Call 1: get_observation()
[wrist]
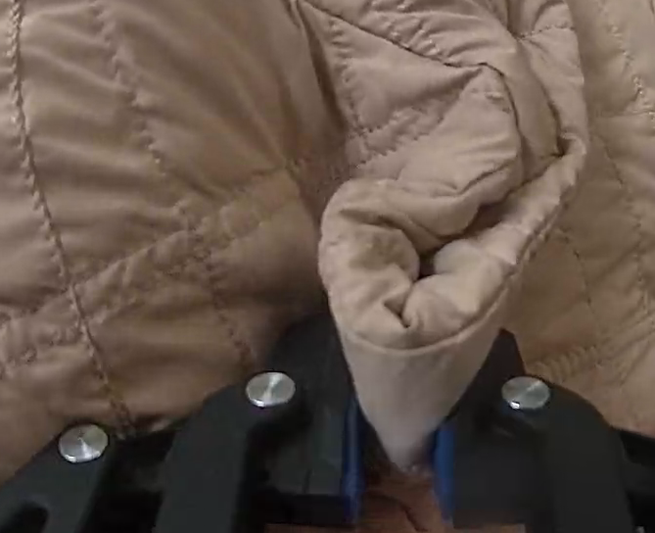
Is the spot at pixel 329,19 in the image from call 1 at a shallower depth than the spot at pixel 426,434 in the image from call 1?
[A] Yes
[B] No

[B] No

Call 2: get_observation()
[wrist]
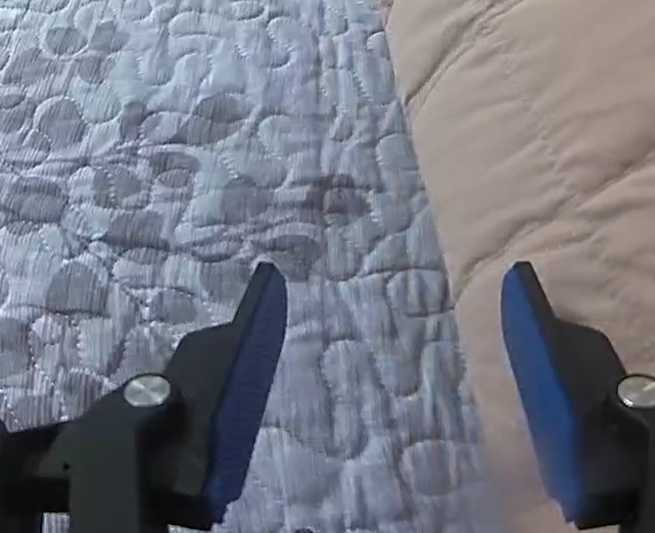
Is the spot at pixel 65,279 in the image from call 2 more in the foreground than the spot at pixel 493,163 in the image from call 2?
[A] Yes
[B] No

[B] No

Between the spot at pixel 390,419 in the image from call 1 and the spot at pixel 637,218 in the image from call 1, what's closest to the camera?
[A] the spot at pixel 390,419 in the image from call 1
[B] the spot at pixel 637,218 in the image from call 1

[A] the spot at pixel 390,419 in the image from call 1

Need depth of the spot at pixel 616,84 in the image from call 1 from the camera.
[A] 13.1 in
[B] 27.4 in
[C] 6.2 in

[C] 6.2 in

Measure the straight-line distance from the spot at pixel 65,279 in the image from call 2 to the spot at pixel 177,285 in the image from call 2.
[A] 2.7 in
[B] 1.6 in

[B] 1.6 in

